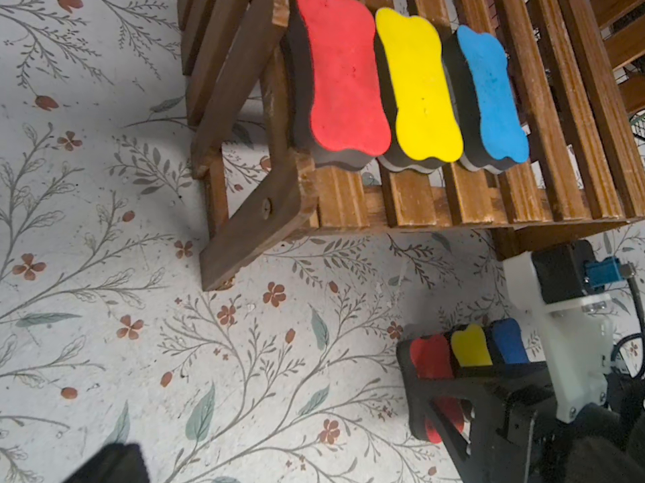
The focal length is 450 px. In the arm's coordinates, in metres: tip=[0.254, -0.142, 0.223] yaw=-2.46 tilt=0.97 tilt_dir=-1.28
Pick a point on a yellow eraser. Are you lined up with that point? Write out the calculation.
Yellow eraser: at (428, 132)
Going straight down, the gripper lands at: (177, 432)
Gap right in the image ≈ 0.061 m
Gap up in the image ≈ 0.115 m
Image right, in the arm's axes = (cos(yaw), sin(yaw)) = (cos(-2.46), sin(-2.46)) = (-0.777, -0.630)
Image up, in the arm's axes = (-sin(yaw), cos(yaw)) = (0.630, -0.777)
Move = gap right × image right + gap up × image up = 0.061 × (-0.777, -0.630) + 0.115 × (0.630, -0.777) = (0.025, -0.128) m
Goal = tip + move = (0.254, -0.142) + (0.025, -0.128) = (0.279, -0.270) m
Distance to move = √(0.025² + (-0.128)²) = 0.130 m
Lined up (within 0.02 m)? 0.130 ≥ 0.02, so no
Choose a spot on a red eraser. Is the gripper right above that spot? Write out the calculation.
Red eraser: at (347, 115)
Going straight down, the gripper lands at: (177, 432)
Gap right in the image ≈ 0.020 m
Gap up in the image ≈ 0.110 m
Image right, in the arm's axes = (cos(yaw), sin(yaw)) = (cos(-2.46), sin(-2.46)) = (-0.777, -0.630)
Image up, in the arm's axes = (-sin(yaw), cos(yaw)) = (0.630, -0.777)
Move = gap right × image right + gap up × image up = 0.020 × (-0.777, -0.630) + 0.110 × (0.630, -0.777) = (0.054, -0.098) m
Goal = tip + move = (0.254, -0.142) + (0.054, -0.098) = (0.308, -0.240) m
Distance to move = √(0.054² + (-0.098)²) = 0.112 m
Lined up (within 0.02 m)? 0.112 ≥ 0.02, so no
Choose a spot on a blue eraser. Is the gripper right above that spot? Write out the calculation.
Blue eraser: at (504, 330)
Going straight down, the gripper lands at: (177, 432)
Gap right in the image ≈ 0.253 m
Gap up in the image ≈ 0.069 m
Image right, in the arm's axes = (cos(yaw), sin(yaw)) = (cos(-2.46), sin(-2.46)) = (-0.777, -0.630)
Image up, in the arm's axes = (-sin(yaw), cos(yaw)) = (0.630, -0.777)
Move = gap right × image right + gap up × image up = 0.253 × (-0.777, -0.630) + 0.069 × (0.630, -0.777) = (-0.153, -0.213) m
Goal = tip + move = (0.254, -0.142) + (-0.153, -0.213) = (0.101, -0.355) m
Distance to move = √((-0.153)² + (-0.213)²) = 0.262 m
Lined up (within 0.02 m)? 0.262 ≥ 0.02, so no
